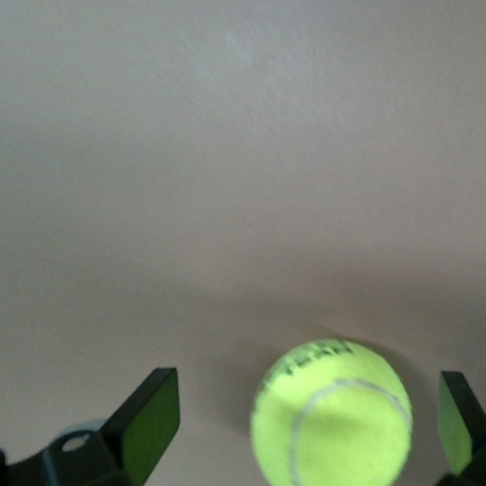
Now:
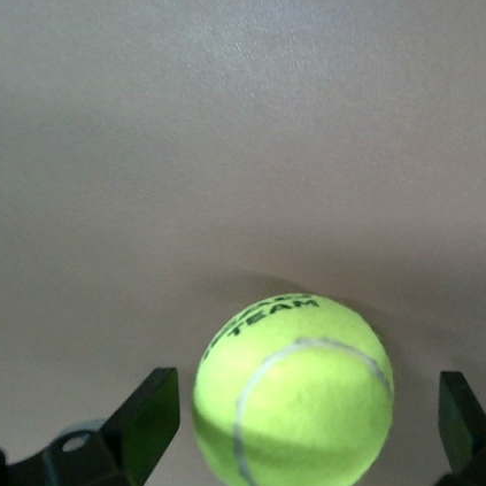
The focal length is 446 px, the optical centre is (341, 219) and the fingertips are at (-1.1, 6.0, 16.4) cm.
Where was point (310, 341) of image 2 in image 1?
[346, 382]
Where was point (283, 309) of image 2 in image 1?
[326, 355]
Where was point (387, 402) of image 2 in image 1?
[406, 431]
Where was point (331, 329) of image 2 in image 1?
[362, 371]
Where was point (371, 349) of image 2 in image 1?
[393, 388]
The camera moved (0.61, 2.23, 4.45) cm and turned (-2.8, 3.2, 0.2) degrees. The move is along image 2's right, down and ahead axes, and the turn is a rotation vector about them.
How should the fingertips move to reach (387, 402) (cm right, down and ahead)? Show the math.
Same point in image 1: (406, 431)
Lens distortion: small
With the camera's turn undone = (406, 431) rotated by (2.8, -3.2, -0.2) degrees = (380, 403)
Disparity in x = 380 - 387 = -7 px, too small to triangulate
Depth ~ 14.8 cm
Right of the camera = (x - centre x) * depth / focal length = (387 - 341) * 14.8 / 446 = 1.5 cm
Down from the camera = (y - centre y) * depth / focal length = (402 - 219) * 14.8 / 446 = 6.1 cm
From the fingertips = (right, down, depth) - fingertips = (1.5, 6.1, 14.8) - (-1.1, 6.0, 16.4) = (2.6, 0.1, -1.6) cm
Is that point where the fingertips would close? maybe
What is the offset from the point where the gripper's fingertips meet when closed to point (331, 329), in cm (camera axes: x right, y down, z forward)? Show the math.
Same point in image 1: (362, 371)
Lens distortion: too large to triangulate
Depth ~ 14.4 cm
Right of the camera = (x - centre x) * depth / focal length = (331 - 341) * 14.4 / 446 = -0.3 cm
Down from the camera = (y - centre y) * depth / focal length = (329 - 219) * 14.4 / 446 = 3.6 cm
From the fingertips = (right, down, depth) - fingertips = (-0.3, 3.6, 14.4) - (-1.1, 6.0, 16.4) = (0.8, -2.4, -2.0) cm
Is that point where the fingertips would close? no
